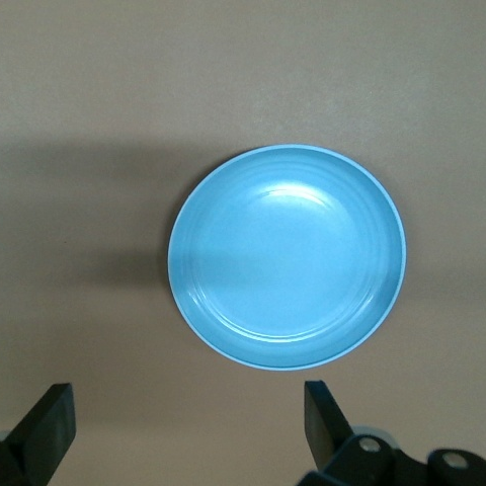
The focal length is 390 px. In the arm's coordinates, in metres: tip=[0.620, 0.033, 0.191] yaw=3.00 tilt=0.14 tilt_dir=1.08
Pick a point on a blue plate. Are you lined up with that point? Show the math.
Blue plate: pixel (287, 245)
Where the gripper would land: (211, 260)
Gap right in the picture ≈ 0.066 m
Gap up in the picture ≈ 0.012 m
Picture right, in the arm's axes = (cos(yaw), sin(yaw)) = (cos(3.00), sin(3.00)) = (-0.990, 0.141)
Picture up, in the arm's axes = (-sin(yaw), cos(yaw)) = (-0.141, -0.990)
Move = gap right × picture right + gap up × picture up = 0.066 × (-0.990, 0.141) + 0.012 × (-0.141, -0.990) = (-0.067, -0.003) m
Target = tip + move = (0.620, 0.033) + (-0.067, -0.003) = (0.553, 0.030) m
Distance to move = √((-0.067)² + (-0.003)²) = 0.067 m
Lined up (within 0.02 m)? 0.067 ≥ 0.02, so no
